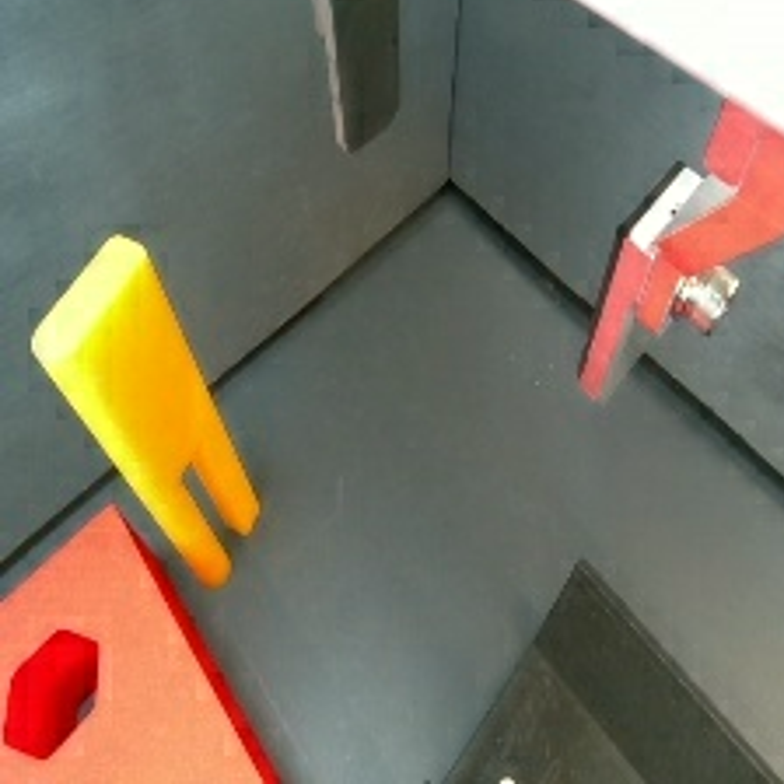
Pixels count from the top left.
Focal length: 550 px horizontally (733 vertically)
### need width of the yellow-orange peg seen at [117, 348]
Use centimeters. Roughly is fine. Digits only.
4

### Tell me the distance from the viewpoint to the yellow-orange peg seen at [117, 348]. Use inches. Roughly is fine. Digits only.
7

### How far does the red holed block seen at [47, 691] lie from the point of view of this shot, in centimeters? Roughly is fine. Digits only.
23

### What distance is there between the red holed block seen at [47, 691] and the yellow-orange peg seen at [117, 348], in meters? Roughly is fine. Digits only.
0.13

